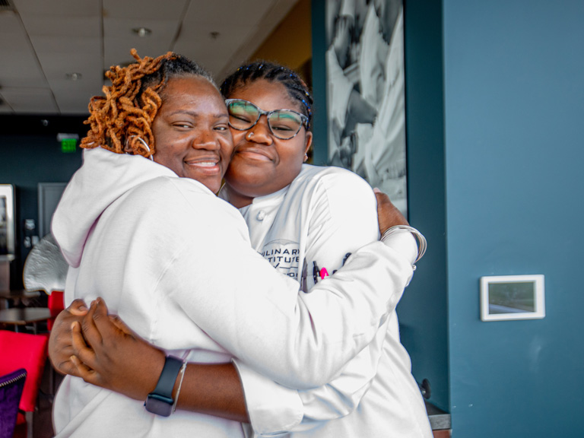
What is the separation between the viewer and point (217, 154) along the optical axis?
44.4 inches

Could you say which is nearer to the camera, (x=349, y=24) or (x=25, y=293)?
(x=349, y=24)

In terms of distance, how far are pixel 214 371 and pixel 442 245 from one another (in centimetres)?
111

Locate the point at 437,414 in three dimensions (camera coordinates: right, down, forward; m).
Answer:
(0.49, 0.66, 1.71)

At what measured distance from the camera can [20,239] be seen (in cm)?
964

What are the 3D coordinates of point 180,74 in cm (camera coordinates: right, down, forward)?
(-24, -31, 106)

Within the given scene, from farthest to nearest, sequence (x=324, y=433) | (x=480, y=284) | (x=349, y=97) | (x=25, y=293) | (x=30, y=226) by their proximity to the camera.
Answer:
1. (x=30, y=226)
2. (x=25, y=293)
3. (x=349, y=97)
4. (x=480, y=284)
5. (x=324, y=433)

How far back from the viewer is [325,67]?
3010 millimetres

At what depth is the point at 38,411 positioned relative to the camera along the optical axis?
4.30 m

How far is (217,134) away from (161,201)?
0.34 metres

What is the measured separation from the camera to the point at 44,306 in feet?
21.4

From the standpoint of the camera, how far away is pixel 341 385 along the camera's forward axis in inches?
36.5

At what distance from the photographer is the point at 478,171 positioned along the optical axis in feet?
5.74

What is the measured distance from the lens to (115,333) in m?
0.82

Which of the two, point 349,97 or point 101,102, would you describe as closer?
point 101,102

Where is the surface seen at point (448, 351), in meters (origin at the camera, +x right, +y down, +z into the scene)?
(0.53, 0.45, 1.72)

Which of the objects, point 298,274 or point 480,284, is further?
point 480,284

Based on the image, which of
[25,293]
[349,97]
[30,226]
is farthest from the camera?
[30,226]

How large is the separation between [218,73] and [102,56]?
59.3 inches

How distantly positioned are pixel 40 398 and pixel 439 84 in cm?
486

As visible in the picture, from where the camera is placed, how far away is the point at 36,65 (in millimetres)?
6036

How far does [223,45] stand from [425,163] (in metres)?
4.16

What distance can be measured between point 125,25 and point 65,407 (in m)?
4.54
